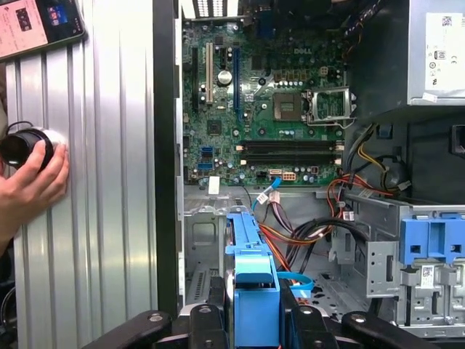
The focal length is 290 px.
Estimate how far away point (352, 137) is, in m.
0.448
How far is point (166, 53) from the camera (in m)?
0.272
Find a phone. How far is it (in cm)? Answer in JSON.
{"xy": [34, 25], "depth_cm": 42.7}
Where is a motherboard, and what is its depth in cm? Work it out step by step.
Position in the image: (269, 101)
Edge pixels: (267, 38), (267, 182)
Span in pixels = 182 - 38 = 144 px
Real span: about 21.6 cm
Distance from the camera = focal length * real span / span in pixels = 290 * 21.6 / 144 = 43.5 cm
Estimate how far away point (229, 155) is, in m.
0.433
